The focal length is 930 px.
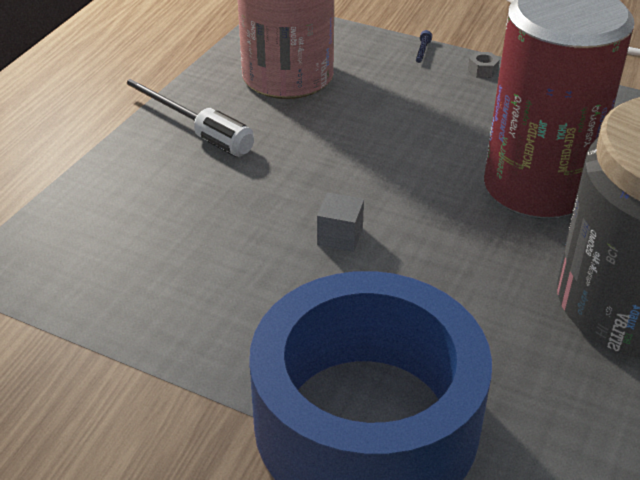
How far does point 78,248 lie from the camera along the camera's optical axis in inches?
20.96

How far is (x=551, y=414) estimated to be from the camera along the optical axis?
0.443 metres

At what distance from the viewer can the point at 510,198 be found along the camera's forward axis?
1.799 feet

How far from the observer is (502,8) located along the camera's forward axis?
2.483 ft

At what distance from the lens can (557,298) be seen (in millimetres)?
503

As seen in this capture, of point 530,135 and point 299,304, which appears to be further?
point 530,135

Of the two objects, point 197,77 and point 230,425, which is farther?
point 197,77

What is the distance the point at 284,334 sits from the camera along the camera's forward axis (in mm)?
416

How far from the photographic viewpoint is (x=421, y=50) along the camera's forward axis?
0.691m

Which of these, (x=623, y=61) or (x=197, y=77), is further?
(x=197, y=77)

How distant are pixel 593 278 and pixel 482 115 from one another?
0.696ft

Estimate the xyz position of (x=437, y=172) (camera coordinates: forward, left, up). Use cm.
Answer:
(58.8, -7.4, 4.3)

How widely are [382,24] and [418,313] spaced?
0.365 m

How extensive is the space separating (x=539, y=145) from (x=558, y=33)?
0.067m

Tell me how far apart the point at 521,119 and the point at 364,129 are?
0.452 ft

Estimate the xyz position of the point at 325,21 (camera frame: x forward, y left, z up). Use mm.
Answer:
(623, -4, 147)

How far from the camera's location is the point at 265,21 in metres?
0.611
